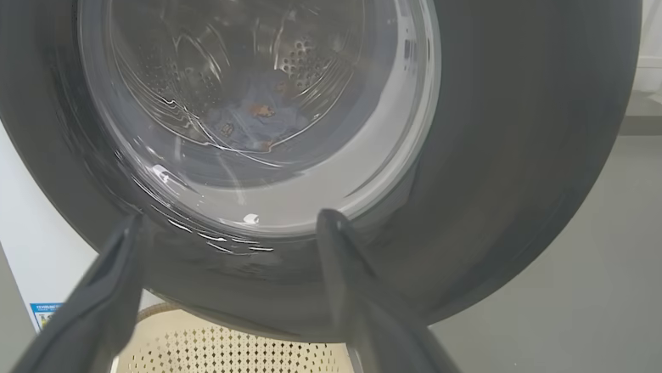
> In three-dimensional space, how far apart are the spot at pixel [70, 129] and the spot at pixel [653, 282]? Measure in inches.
38.9in
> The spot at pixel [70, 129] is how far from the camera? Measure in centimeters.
34.5cm
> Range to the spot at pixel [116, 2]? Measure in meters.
0.327m
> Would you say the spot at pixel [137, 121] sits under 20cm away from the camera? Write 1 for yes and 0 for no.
0
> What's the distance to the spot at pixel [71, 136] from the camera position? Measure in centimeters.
34.8cm
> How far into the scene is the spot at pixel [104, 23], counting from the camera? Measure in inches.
13.1in
